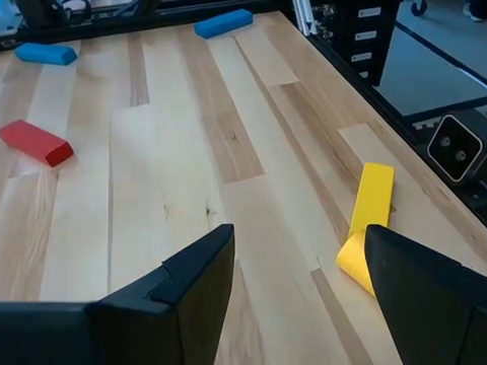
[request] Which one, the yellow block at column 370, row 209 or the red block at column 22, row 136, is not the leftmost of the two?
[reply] The yellow block.
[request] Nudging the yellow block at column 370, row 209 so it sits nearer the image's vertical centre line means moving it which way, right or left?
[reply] Left.
